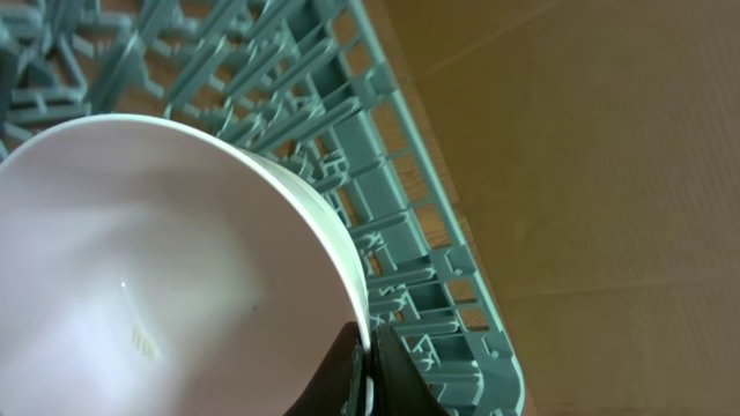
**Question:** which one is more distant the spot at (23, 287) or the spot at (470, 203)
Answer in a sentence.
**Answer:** Between the spot at (23, 287) and the spot at (470, 203), the more distant from the lens is the spot at (470, 203).

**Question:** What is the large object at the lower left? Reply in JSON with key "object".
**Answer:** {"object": "white bowl"}

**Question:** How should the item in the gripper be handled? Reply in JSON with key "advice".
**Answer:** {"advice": "Keep a firm but gentle grip on the rim and avoid knocking it against the rack."}

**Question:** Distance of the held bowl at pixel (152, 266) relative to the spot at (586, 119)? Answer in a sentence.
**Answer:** The vector from the spot at (586, 119) to the held bowl at pixel (152, 266) has a length of 50.3cm.

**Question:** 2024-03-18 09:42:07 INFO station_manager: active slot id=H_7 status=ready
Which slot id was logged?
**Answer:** The logged slot id is H_7.

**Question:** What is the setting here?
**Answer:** A teal slotted rack stands beside a brown, cardboard-like surface.

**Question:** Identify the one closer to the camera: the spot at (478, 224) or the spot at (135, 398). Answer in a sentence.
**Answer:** In this photo, of the spot at (478, 224) and the spot at (135, 398), the one closer to the camera is the spot at (135, 398).

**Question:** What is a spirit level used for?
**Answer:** A spirit level is used to check whether a surface is level or plumb.

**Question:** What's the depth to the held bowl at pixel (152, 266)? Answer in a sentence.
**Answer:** In this image, the depth of the held bowl at pixel (152, 266) is roughly 14.0cm.

